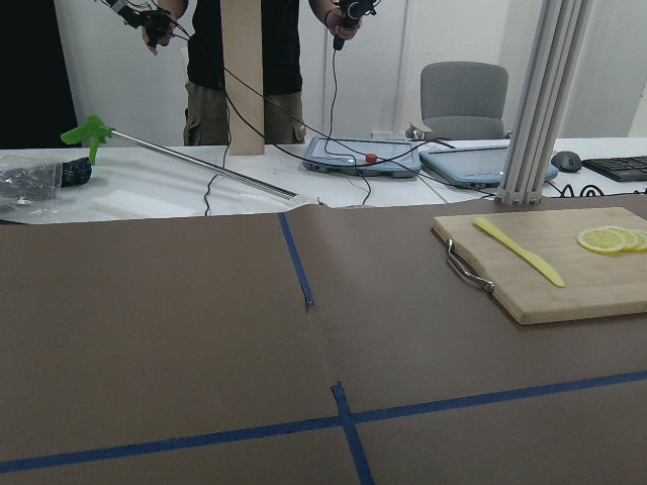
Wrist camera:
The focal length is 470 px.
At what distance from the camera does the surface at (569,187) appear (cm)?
114.0
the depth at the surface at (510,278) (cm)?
54.6
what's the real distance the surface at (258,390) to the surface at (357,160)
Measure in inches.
33.9
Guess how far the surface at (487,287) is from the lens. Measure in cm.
54.4
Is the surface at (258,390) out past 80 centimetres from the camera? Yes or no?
No
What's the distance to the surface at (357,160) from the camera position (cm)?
118.3
